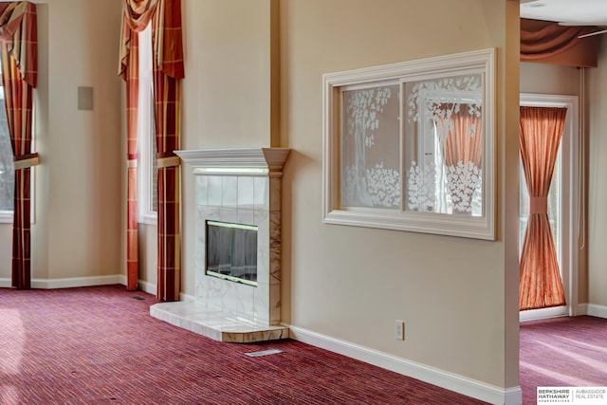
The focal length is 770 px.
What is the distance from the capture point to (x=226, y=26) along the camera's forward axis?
258 inches

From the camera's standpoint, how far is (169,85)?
7.48 metres

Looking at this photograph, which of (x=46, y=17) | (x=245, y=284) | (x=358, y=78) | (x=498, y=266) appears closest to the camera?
(x=498, y=266)

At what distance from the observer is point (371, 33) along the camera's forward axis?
17.0 feet

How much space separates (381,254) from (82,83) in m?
4.87

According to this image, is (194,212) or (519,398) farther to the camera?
(194,212)

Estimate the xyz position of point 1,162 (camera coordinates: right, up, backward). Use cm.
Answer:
(-339, 45, -867)

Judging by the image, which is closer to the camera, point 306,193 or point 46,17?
point 306,193

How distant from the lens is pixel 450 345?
15.1 feet

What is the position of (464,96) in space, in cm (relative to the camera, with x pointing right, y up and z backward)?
(95, 63, -455)

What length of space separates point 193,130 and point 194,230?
0.95m

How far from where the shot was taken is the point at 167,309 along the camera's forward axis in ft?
22.3

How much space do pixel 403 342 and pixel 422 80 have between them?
1670mm

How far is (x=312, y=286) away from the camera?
228 inches

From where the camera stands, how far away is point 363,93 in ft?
17.6

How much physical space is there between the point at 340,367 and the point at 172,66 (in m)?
3.61

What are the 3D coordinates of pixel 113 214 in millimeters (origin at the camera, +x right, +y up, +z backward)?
(-2172, -141, -8828)

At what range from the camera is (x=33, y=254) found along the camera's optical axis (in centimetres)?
852

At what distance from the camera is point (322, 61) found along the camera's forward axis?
18.5 ft

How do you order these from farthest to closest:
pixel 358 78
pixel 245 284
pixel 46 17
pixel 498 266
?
pixel 46 17 → pixel 245 284 → pixel 358 78 → pixel 498 266

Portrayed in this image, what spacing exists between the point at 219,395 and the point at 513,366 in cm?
169

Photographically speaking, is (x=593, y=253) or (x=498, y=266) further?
(x=593, y=253)

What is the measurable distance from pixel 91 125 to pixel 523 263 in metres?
4.90
